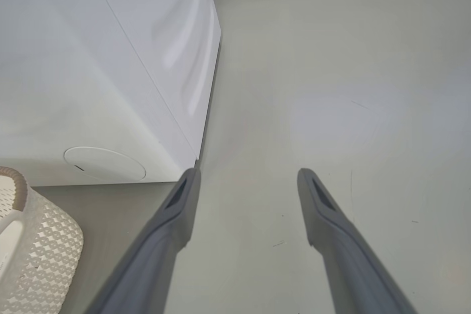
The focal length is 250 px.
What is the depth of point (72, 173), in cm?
37.5
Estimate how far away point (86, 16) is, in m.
0.178
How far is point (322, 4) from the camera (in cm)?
60.3
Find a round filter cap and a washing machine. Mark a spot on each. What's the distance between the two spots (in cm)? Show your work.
Round filter cap: at (104, 163), depth ≈ 33.7 cm
Washing machine: at (45, 56), depth ≈ 18.5 cm
Offset across the image ≈ 10.8 cm
Depth offset = 33.7 − 18.5 = 15.2 cm
Straight-line distance = √(offset across the image² + depth offset²) = √(10.8² + 15.2²) = 18.6 cm
